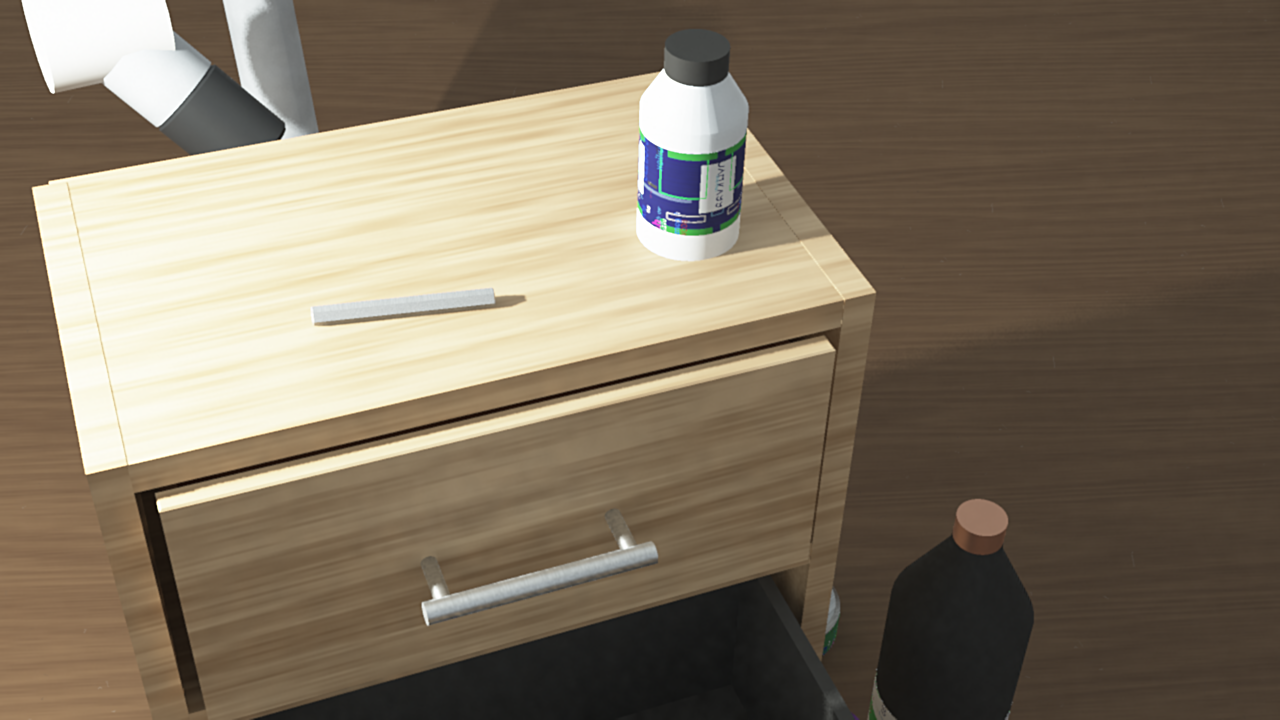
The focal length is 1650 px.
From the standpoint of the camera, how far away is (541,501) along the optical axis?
30.60 inches

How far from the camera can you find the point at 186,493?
0.703 m

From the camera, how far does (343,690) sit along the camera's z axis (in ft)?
2.719

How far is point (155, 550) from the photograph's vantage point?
0.878 m

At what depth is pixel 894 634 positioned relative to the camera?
3.335 ft

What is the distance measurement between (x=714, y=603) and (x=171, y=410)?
373 mm

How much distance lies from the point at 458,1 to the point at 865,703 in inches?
45.05

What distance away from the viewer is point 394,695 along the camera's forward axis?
0.913m

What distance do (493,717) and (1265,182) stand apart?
3.945 ft

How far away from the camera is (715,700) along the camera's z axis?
3.333 feet

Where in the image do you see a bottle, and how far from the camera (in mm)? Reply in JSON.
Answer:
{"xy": [692, 150], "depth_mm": 763}

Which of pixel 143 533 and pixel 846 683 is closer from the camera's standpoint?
pixel 143 533

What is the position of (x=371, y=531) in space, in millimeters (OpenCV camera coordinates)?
(-122, 78, 748)

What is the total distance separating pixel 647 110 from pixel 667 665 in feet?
1.219

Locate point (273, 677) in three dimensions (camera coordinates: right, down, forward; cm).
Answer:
(-17.4, 15.1, 78.6)

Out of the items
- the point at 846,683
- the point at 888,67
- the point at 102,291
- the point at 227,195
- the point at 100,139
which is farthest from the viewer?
the point at 888,67

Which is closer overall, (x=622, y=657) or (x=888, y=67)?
(x=622, y=657)

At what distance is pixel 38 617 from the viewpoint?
129.4cm
